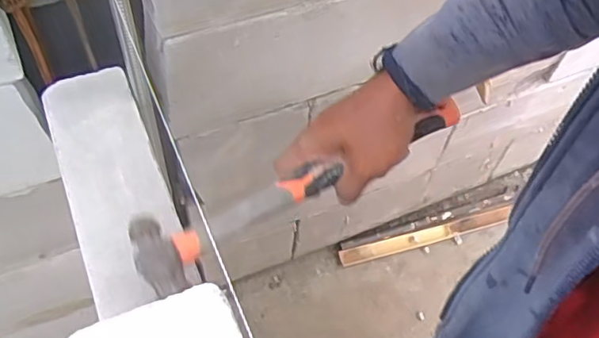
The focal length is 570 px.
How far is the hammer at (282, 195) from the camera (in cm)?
51.3
